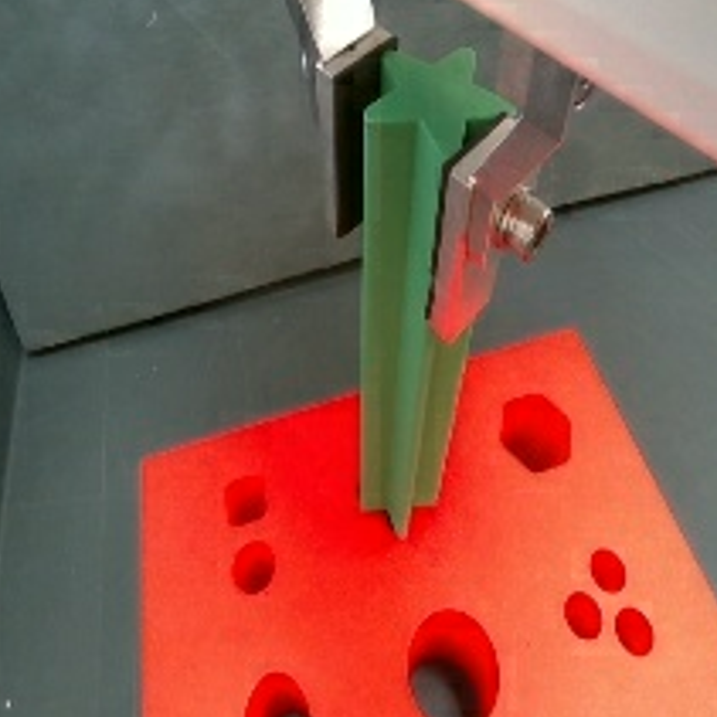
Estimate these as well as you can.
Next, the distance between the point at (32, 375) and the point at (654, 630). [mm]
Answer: 365 millimeters.
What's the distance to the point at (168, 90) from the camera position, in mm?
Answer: 342 millimeters.
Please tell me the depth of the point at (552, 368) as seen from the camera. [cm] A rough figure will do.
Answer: 27 centimeters.
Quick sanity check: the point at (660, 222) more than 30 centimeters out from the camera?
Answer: Yes.
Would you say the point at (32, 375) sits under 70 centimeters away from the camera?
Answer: Yes.
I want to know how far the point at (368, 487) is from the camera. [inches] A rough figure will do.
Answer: 9 inches.
